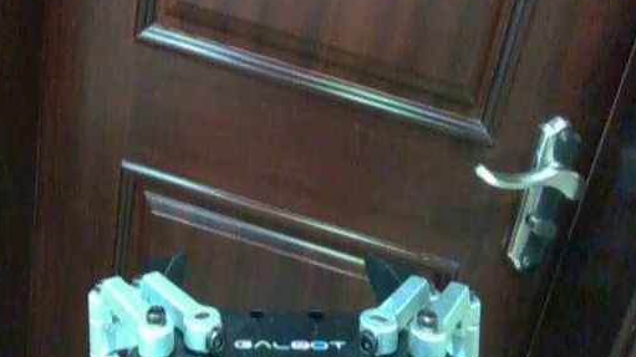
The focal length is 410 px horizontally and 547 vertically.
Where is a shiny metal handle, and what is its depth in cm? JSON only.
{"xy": [559, 178], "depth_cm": 43.3}
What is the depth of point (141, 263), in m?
0.543
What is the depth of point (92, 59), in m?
0.498
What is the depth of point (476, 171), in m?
0.440
